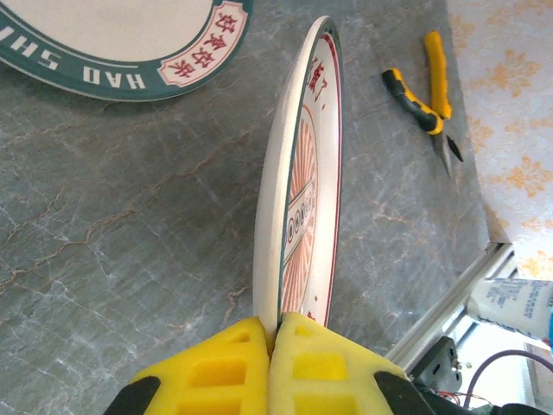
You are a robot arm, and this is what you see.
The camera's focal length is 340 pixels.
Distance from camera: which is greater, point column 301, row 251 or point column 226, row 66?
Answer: Point column 226, row 66
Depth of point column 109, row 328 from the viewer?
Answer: 7.5 inches
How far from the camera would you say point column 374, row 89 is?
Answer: 12.8 inches
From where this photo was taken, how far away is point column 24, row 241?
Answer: 6.6 inches
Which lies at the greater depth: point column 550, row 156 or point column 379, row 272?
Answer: Point column 550, row 156
